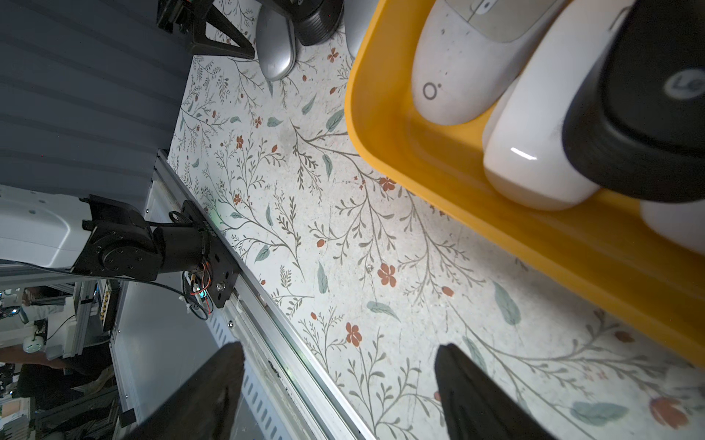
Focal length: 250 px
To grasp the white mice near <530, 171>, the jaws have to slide right.
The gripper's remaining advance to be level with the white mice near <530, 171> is 0.067 m.
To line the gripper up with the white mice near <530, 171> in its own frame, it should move 0.100 m to the right and 0.048 m up.
